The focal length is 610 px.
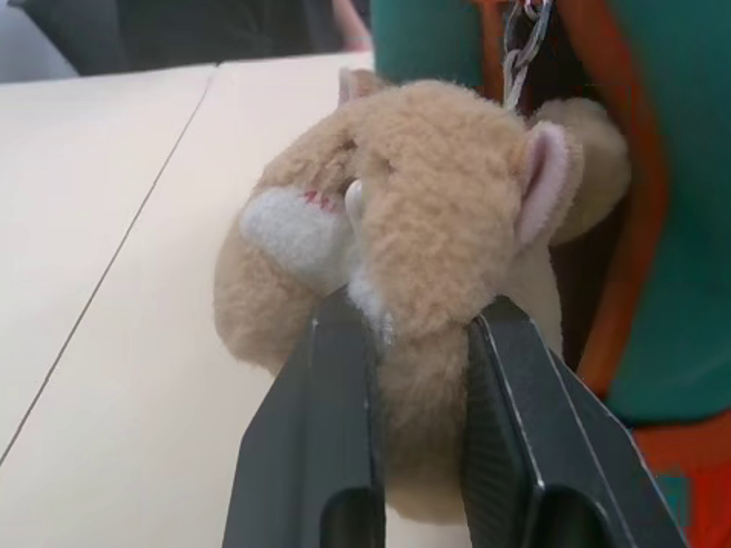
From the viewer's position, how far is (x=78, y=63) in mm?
831

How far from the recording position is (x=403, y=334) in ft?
0.255

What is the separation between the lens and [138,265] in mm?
385

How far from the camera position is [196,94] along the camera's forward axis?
57.7cm

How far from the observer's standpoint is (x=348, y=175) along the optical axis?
0.314 ft

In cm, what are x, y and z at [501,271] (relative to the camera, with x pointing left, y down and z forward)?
(-1.9, 0.0, 8.5)

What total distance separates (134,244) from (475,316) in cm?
36.6

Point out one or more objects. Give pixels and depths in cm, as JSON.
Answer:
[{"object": "plush animal", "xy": [414, 234], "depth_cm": 8.2}]

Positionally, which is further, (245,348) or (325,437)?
(245,348)

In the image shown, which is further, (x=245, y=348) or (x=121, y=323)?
(x=121, y=323)

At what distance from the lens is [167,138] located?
51.2 cm

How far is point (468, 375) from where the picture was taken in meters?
0.078

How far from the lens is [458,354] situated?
3.06 inches

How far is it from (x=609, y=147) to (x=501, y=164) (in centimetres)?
3.2

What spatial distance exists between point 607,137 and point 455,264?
0.048 m

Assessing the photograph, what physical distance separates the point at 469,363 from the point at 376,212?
0.025m

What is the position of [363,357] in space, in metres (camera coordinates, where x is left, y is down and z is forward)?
(0.000, 0.010, 0.070)
